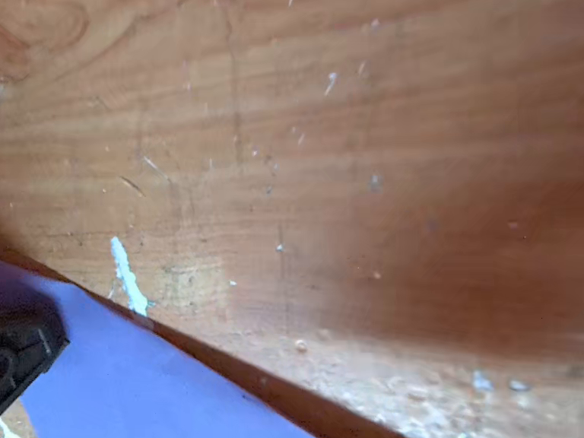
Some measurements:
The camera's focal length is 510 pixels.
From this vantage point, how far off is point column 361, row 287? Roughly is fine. Approx. 12 cm
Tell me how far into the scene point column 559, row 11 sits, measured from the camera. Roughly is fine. Approx. 11 cm
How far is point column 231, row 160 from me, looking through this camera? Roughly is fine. Approx. 13 cm
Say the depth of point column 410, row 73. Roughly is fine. Approx. 11 cm
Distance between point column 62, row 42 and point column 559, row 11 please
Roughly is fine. Approx. 11 cm
